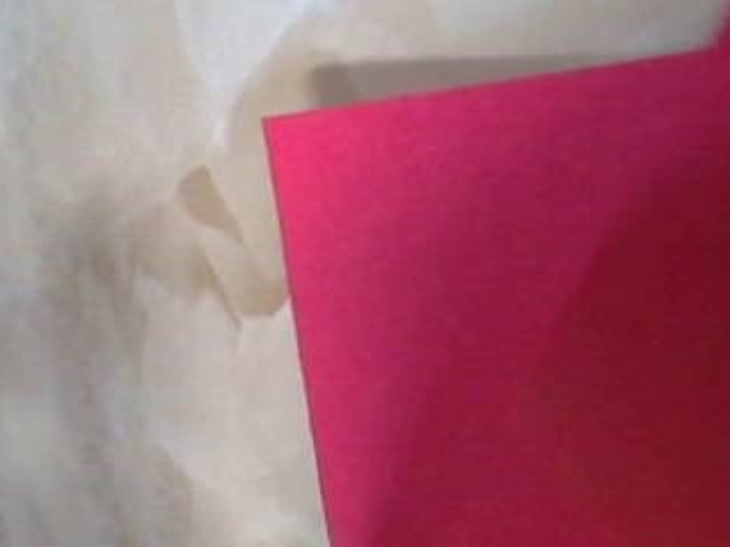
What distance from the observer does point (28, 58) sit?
15.5 centimetres

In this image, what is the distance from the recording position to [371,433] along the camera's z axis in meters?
0.09

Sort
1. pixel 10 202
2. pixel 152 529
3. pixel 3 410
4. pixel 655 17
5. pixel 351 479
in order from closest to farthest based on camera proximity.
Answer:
pixel 655 17
pixel 351 479
pixel 152 529
pixel 10 202
pixel 3 410

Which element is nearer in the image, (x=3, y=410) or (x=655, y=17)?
(x=655, y=17)

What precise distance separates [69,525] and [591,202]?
15.4cm

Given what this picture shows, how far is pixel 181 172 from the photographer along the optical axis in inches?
4.70

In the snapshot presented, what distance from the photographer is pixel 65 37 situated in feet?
0.46

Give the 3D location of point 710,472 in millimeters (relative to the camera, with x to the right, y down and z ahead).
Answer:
(24, 14, 61)

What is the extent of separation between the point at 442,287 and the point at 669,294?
2.1 cm

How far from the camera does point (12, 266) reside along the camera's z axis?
18.2 cm

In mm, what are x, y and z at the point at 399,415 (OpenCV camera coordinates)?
(3, 13, 84)

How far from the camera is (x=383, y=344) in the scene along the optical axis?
8.4 centimetres

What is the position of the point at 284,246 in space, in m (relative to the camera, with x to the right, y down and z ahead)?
(-0.008, -0.003, 0.092)

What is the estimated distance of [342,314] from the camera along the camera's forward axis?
3.44 inches

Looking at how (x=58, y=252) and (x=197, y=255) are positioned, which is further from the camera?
(x=58, y=252)

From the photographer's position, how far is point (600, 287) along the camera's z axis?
0.214 ft

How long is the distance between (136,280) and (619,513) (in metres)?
0.09

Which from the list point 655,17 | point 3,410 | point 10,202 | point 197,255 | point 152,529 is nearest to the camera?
point 655,17

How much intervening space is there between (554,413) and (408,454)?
1.9 centimetres

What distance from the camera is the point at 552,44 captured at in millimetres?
71

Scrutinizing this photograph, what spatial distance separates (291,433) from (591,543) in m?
0.05

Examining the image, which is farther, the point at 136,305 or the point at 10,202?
the point at 10,202
